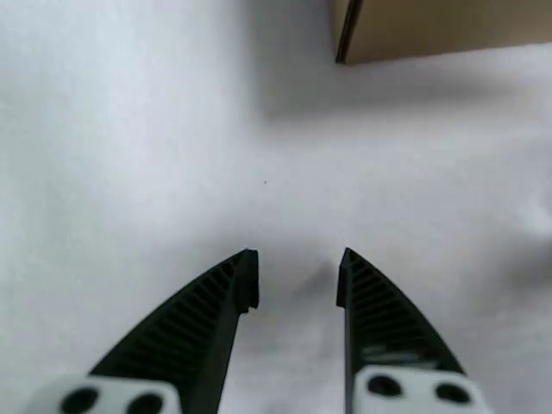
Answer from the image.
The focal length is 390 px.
the spot at pixel x=436, y=133 range from camera: 13.4 cm
depth reading for the spot at pixel x=468, y=62: 13.6 cm
the spot at pixel x=239, y=134 observed depth: 13.5 cm
the spot at pixel x=351, y=114 distance to camera: 13.6 cm
real distance the spot at pixel x=468, y=62 to the spot at pixel x=336, y=128: 5.1 cm
the spot at pixel x=142, y=134 depth value: 13.8 cm
the spot at pixel x=134, y=78 distance to camera: 14.1 cm
